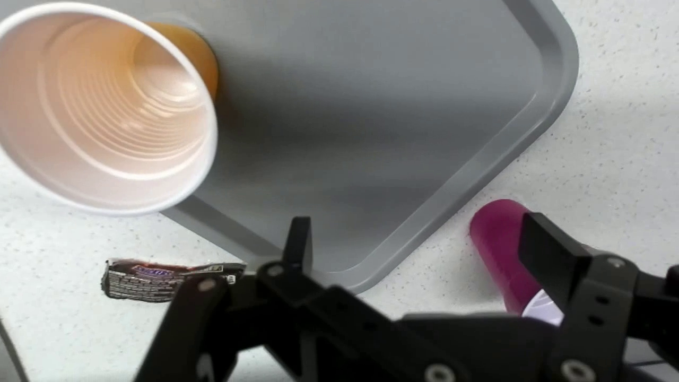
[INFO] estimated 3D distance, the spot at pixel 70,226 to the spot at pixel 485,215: 35.5 centimeters
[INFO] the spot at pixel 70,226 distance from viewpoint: 31.4 centimeters
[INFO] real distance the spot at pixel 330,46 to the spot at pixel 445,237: 20.9 centimeters
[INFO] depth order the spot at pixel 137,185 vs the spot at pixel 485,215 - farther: the spot at pixel 485,215
